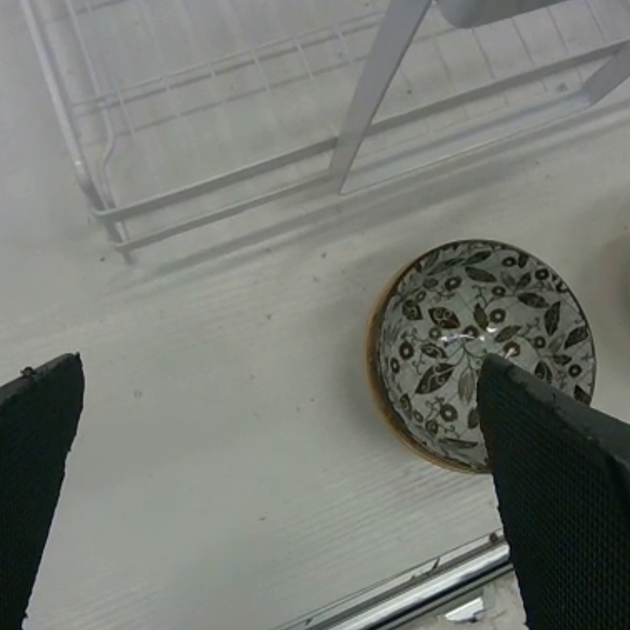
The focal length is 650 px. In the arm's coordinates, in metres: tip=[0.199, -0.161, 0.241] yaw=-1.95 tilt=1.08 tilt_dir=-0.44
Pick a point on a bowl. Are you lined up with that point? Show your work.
Bowl: pixel (470, 300)
Spot straight below the gripper: (247, 431)
Gap right in the image ≈ 0.124 m
Gap up in the image ≈ 0.071 m
Image right, in the arm's axes = (cos(yaw), sin(yaw)) = (cos(-1.95), sin(-1.95)) = (-0.370, -0.929)
Image up, in the arm's axes = (-sin(yaw), cos(yaw)) = (0.929, -0.370)
Move = gap right × image right + gap up × image up = 0.124 × (-0.370, -0.929) + 0.071 × (0.929, -0.370) = (0.020, -0.141) m
New position = tip + move = (0.199, -0.161) + (0.020, -0.141) = (0.219, -0.302) m
Distance to move = √(0.020² + (-0.141)²) = 0.142 m
Lined up (within 0.02 m)? 0.142 ≥ 0.02, so no
